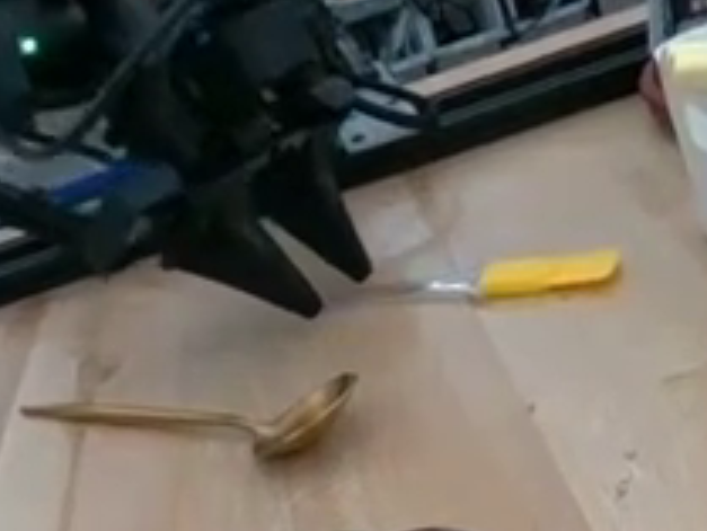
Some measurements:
camera to the surface at [5, 5] distance pls
Use centimeters. No need to be exact.
Answer: 49cm, roughly.
How far into the scene is the surface at [539, 116], counting from the camera? Use centimeters. No need to be exact.
Answer: Its depth is about 71cm.
What's the depth of the surface at [431, 471] in this frame? Use centimeters. No need to be exact.
Answer: The camera is 40cm from the surface at [431, 471].
If you stretched a string from the surface at [394, 289] straight to the surface at [116, 407], how long would it be? Use centimeters. No need to be exact.
Answer: My estimate is 15cm.
What distance separates the surface at [431, 471] from the surface at [5, 5]? Use centimeters. No need to be exact.
Answer: roughly 28cm
For this image, determine the depth of the surface at [89, 383]. Use centimeters. No need to be exact.
Answer: That's 55cm.
Looking at this photo, what's the depth of the surface at [394, 289]? Use centimeters. No need to be exact.
Answer: Estimated at 55cm.
